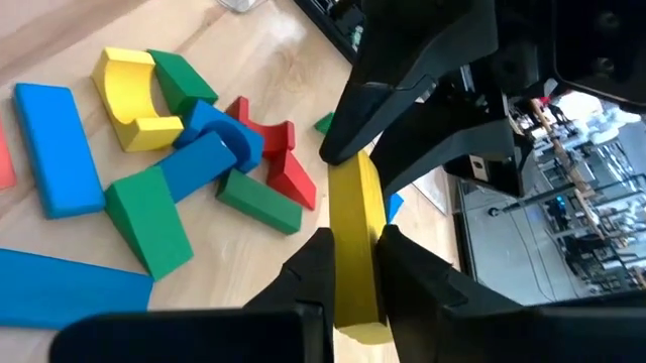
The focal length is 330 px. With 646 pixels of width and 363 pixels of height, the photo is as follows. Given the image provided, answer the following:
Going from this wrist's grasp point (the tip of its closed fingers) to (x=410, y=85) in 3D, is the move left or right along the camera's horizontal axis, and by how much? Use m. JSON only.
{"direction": "right", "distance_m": 0.021}

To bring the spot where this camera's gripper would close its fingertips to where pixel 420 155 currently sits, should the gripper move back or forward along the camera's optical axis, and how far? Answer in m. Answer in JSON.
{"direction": "forward", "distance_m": 0.042}

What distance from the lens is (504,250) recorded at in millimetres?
3309

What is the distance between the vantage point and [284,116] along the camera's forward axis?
0.35 m

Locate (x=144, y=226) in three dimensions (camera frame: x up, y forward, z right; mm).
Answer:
(-26, 190, -106)

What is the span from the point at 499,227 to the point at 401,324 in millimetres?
3891

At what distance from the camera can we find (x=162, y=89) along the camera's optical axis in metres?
0.25

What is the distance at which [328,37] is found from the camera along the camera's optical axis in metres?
0.52

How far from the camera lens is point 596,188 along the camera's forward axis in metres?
3.42

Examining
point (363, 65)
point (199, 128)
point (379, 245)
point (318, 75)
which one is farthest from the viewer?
point (318, 75)

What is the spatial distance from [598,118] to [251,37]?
3.99 metres

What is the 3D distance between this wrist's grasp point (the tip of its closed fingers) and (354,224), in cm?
0.5

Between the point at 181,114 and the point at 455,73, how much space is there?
195 mm

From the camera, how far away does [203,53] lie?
0.30 m

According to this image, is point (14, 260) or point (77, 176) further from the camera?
point (77, 176)

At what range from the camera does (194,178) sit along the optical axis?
0.23m

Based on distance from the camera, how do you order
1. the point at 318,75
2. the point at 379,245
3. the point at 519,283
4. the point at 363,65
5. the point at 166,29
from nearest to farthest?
the point at 379,245
the point at 363,65
the point at 166,29
the point at 318,75
the point at 519,283

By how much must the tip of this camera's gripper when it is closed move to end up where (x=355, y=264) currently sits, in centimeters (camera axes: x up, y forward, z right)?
(-0.7, -0.9, -0.1)

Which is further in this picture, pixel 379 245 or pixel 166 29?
pixel 166 29

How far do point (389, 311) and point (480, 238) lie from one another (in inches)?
132.00

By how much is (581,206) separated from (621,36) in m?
4.30

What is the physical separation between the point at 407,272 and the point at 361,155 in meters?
0.06

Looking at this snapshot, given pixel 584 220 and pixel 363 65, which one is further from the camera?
pixel 584 220

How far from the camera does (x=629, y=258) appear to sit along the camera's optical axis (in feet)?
10.98

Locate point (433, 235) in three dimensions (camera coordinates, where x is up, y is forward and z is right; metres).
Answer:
(-0.082, 0.507, 0.167)

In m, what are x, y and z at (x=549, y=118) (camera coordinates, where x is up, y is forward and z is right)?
(0.669, 3.384, 2.333)

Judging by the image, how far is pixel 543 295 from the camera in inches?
135.85
